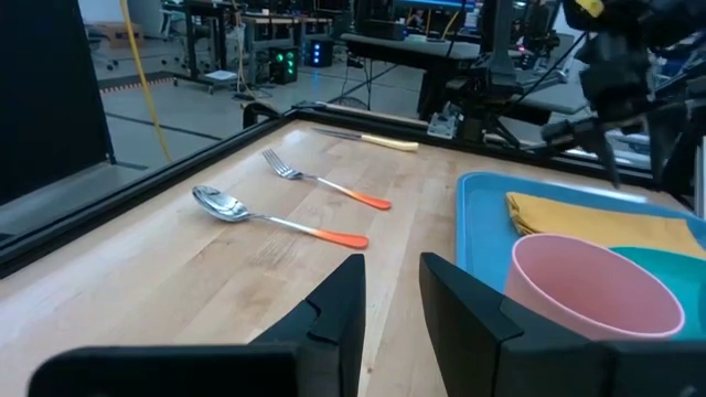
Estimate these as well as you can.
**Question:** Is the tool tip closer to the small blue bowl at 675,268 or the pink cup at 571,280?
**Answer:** pink cup

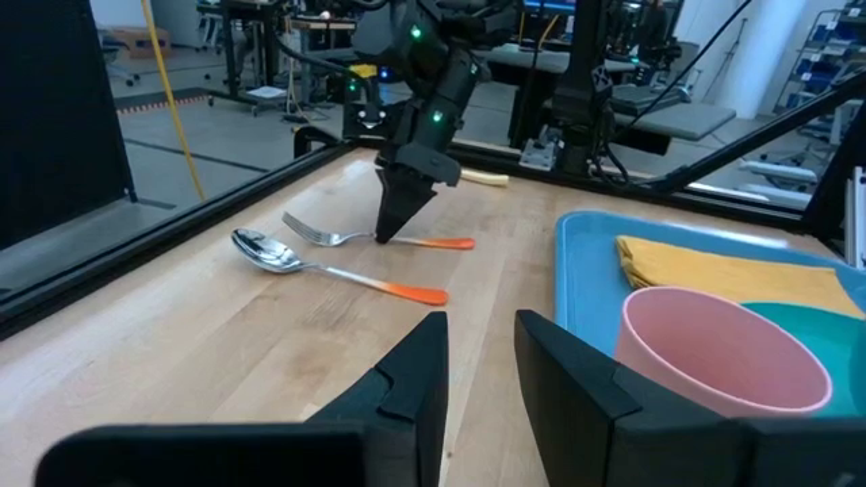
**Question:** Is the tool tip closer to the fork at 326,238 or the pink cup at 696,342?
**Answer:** pink cup

